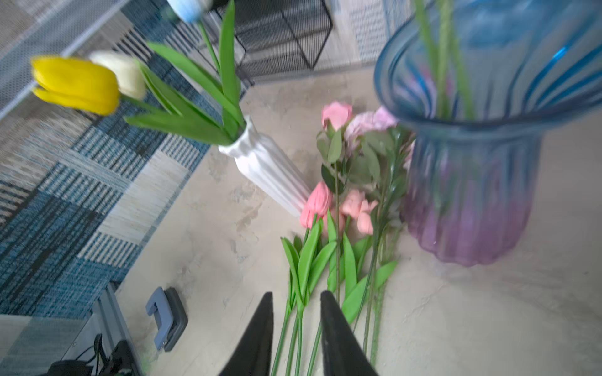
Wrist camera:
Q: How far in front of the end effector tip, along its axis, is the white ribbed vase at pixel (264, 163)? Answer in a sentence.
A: The remaining forward travel before the fingers are even with the white ribbed vase at pixel (264, 163) is 19.3 centimetres.
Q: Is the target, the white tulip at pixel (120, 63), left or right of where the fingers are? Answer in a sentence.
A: Measured against the claw, the white tulip at pixel (120, 63) lies left.
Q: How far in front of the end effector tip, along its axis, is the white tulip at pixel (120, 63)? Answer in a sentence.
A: Along the tool axis, the white tulip at pixel (120, 63) sits beyond the tool tip by 14.9 centimetres.
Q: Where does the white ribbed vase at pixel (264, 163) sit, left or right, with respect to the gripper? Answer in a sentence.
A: In the photo, the white ribbed vase at pixel (264, 163) is found to the left of the gripper.
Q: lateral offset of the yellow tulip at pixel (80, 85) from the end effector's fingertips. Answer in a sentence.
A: The left/right gap between the gripper fingers and the yellow tulip at pixel (80, 85) measures 15.3 centimetres to the left.
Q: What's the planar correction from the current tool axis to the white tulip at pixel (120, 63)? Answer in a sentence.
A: In the tool frame, pointing the fingers straight at the white tulip at pixel (120, 63) calls for a shift of 16.0 centimetres to the left and 9.5 centimetres up.
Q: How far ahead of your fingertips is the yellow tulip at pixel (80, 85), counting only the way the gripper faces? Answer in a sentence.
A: Ignoring sideways offset, the yellow tulip at pixel (80, 85) is ahead of the fingertips along the gripper's axis by 9.7 centimetres.
